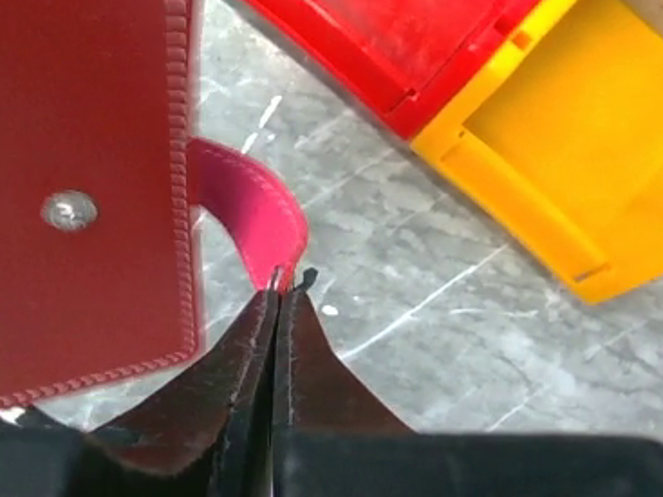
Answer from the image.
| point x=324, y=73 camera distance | 37.0 centimetres |
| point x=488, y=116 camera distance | 36.9 centimetres |
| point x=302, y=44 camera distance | 33.9 centimetres |
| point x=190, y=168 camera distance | 13.9 centimetres |
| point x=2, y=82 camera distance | 11.2 centimetres |
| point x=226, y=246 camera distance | 37.8 centimetres |
